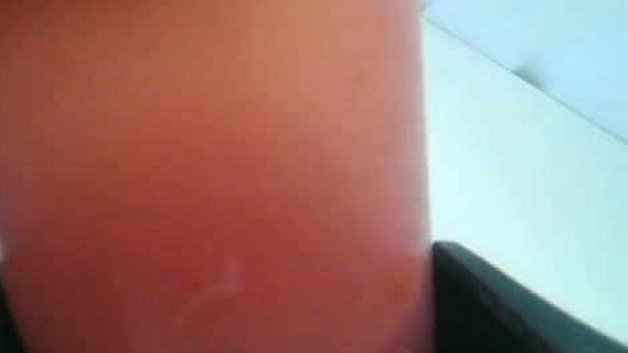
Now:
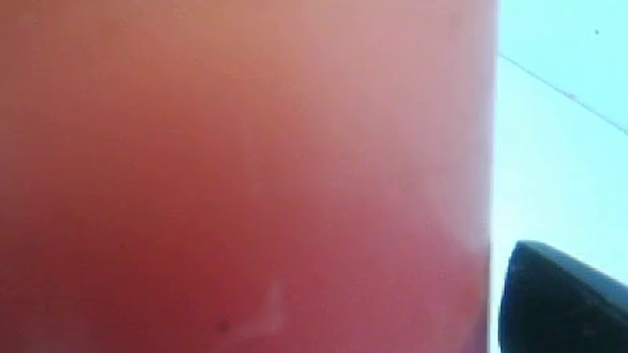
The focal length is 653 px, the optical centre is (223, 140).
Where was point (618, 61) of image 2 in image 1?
out of view
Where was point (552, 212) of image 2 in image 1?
[612, 257]
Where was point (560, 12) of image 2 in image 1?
[623, 56]
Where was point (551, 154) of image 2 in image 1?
[613, 199]
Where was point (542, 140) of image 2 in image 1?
[604, 184]
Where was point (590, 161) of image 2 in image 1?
out of view
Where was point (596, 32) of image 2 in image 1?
out of view
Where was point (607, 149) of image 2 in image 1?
out of view
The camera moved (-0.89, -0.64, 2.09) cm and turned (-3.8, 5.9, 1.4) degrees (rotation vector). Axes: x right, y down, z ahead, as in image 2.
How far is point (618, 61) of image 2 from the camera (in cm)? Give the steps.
Same point in image 1: out of view, so can't triangulate
Depth ≈ 46.5 cm
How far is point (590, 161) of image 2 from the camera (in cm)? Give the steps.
Same point in image 1: out of view, so can't triangulate
Depth ≈ 45.9 cm
